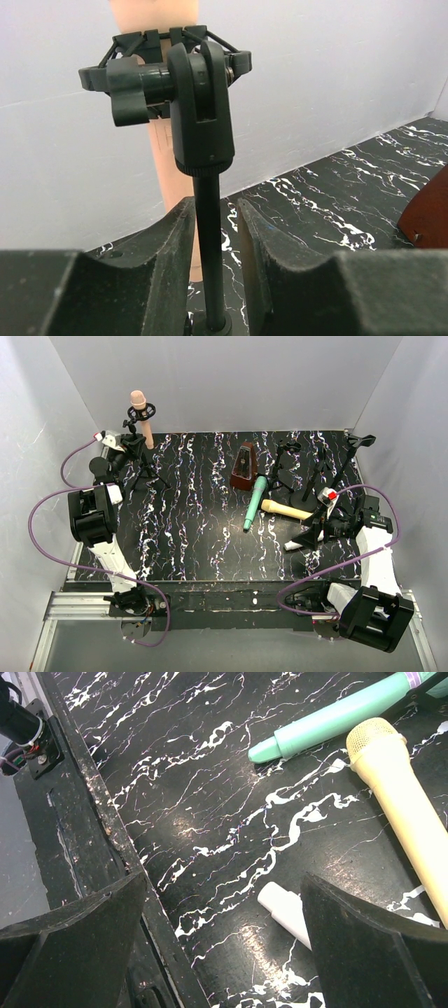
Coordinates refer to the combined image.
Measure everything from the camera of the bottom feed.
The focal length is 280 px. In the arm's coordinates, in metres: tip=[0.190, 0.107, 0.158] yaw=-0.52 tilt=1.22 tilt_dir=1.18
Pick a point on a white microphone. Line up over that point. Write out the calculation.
White microphone: pixel (283, 906)
Going straight down, the gripper lands at: (267, 904)
Error right in the image ≈ 0.015 m
Error up in the image ≈ -0.003 m
Image right, in the arm's axes = (cos(yaw), sin(yaw)) = (cos(-0.52), sin(-0.52)) = (0.868, -0.497)
Image up, in the arm's axes = (-sin(yaw), cos(yaw)) = (0.497, 0.868)
Move = error right × image right + error up × image up = 0.015 × (0.868, -0.497) + (-0.003) × (0.497, 0.868) = (0.012, -0.010) m
Goal = tip + move = (0.190, 0.107) + (0.012, -0.010) = (0.202, 0.097) m
Length of the move = √(0.012² + (-0.010)²) = 0.016 m
Lined up already (within 0.02 m)? 0.016 < 0.02, so yes
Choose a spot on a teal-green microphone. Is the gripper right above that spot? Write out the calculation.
Teal-green microphone: pixel (336, 719)
Going straight down, the gripper lands at: (267, 904)
Error right in the image ≈ 0.083 m
Error up in the image ≈ 0.183 m
Image right, in the arm's axes = (cos(yaw), sin(yaw)) = (cos(-0.52), sin(-0.52)) = (0.868, -0.497)
Image up, in the arm's axes = (-sin(yaw), cos(yaw)) = (0.497, 0.868)
Move = error right × image right + error up × image up = 0.083 × (0.868, -0.497) + 0.183 × (0.497, 0.868) = (0.163, 0.118) m
Goal = tip + move = (0.190, 0.107) + (0.163, 0.118) = (0.353, 0.225) m
Length of the move = √(0.163² + 0.118²) = 0.201 m
Lined up (within 0.02 m)? 0.201 ≥ 0.02, so no
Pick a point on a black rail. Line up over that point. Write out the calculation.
Black rail: pixel (76, 847)
Going straight down, the gripper lands at: (267, 904)
Error right in the image ≈ -0.285 m
Error up in the image ≈ 0.095 m
Image right, in the arm's axes = (cos(yaw), sin(yaw)) = (cos(-0.52), sin(-0.52)) = (0.868, -0.497)
Image up, in the arm's axes = (-sin(yaw), cos(yaw)) = (0.497, 0.868)
Move = error right × image right + error up × image up = -0.285 × (0.868, -0.497) + 0.095 × (0.497, 0.868) = (-0.200, 0.224) m
Goal = tip + move = (0.190, 0.107) + (-0.200, 0.224) = (-0.010, 0.331) m
Length of the move = √((-0.200)² + 0.224²) = 0.300 m
Lined up already (within 0.02 m)? 0.300 ≥ 0.02, so no
